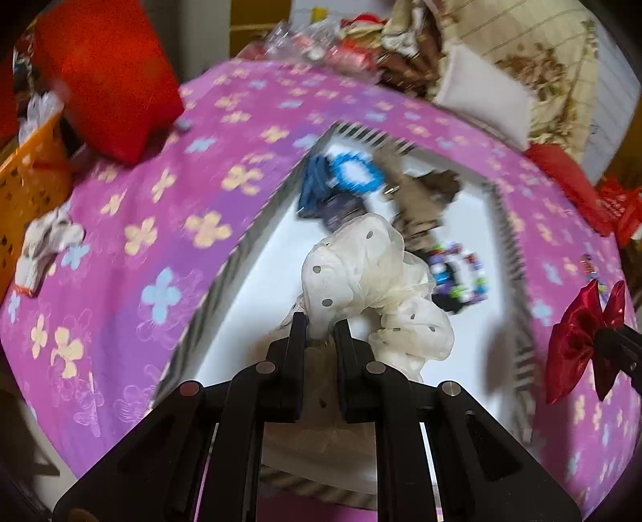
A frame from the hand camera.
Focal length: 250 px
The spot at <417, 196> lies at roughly 0.210m from the camera.
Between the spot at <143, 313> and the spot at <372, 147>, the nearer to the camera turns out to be the spot at <143, 313>.
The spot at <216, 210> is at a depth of 0.211m.
